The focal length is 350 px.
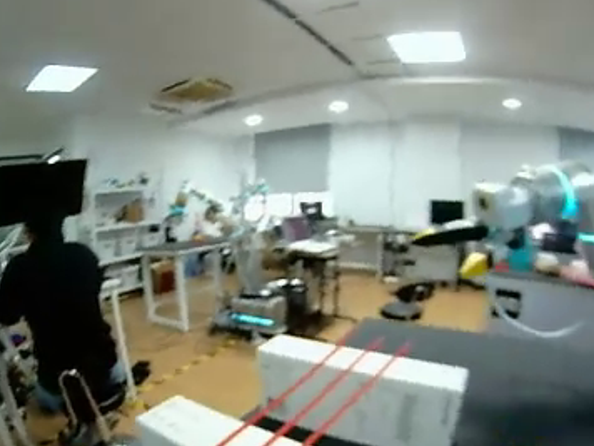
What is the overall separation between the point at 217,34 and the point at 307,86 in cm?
169.4

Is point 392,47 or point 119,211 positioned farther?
point 119,211

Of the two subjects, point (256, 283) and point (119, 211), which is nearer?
point (256, 283)

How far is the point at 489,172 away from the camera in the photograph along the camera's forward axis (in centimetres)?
451.5

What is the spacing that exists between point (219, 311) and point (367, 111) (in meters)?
3.484

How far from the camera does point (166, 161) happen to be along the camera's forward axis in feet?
17.184

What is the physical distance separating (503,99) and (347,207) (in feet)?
9.613

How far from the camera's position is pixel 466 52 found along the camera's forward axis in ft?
9.447

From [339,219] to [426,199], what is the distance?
55.88 inches

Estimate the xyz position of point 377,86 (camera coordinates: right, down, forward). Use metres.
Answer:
(0.920, -1.656, 3.901)

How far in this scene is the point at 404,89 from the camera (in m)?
3.889

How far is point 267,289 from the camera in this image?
3.038 meters

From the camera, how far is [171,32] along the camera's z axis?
2.573 metres

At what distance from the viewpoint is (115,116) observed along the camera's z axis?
451.2 centimetres

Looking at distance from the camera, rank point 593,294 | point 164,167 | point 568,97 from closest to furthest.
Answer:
1. point 593,294
2. point 568,97
3. point 164,167

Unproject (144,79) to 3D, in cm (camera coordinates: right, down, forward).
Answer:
(-165.9, -168.7, 347.8)

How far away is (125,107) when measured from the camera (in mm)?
4253

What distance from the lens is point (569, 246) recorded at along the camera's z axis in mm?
3232

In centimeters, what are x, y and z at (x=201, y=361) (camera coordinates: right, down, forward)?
(-71.6, 99.3, 238.4)

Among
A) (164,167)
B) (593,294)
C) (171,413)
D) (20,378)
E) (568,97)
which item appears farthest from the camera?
(164,167)

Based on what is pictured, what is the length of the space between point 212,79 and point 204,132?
2.105 metres

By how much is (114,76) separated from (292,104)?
2383mm

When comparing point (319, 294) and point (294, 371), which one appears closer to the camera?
point (294, 371)
